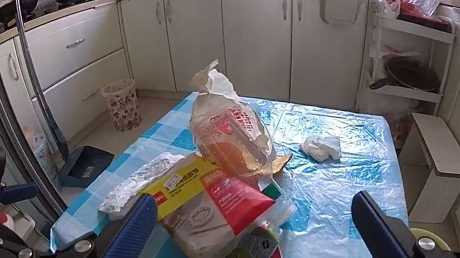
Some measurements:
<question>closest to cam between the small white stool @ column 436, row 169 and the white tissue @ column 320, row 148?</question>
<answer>the white tissue</answer>
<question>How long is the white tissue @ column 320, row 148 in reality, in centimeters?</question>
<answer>6.9 cm</answer>
